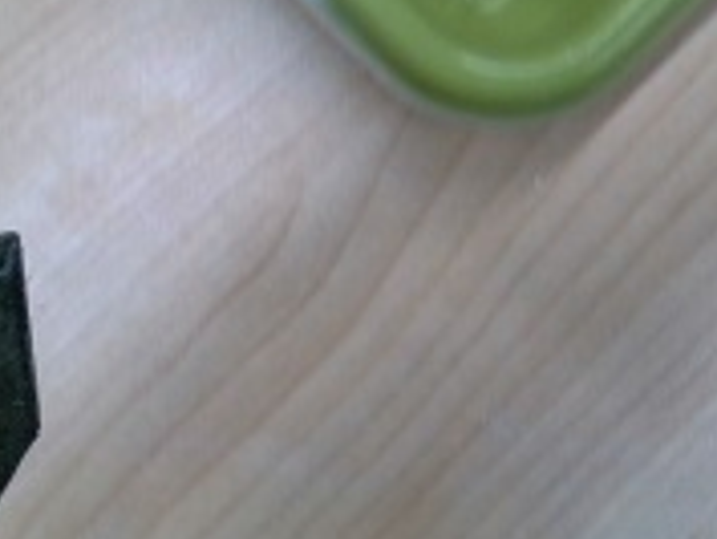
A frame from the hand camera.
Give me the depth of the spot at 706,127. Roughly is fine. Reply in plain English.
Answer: Looking through the camera, the spot at 706,127 is about 151 mm away.
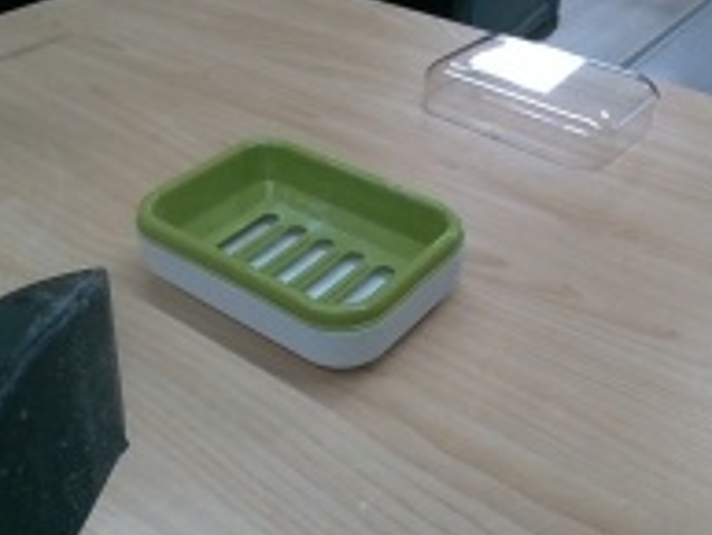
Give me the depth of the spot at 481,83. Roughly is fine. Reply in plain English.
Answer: Looking through the camera, the spot at 481,83 is about 482 mm away.
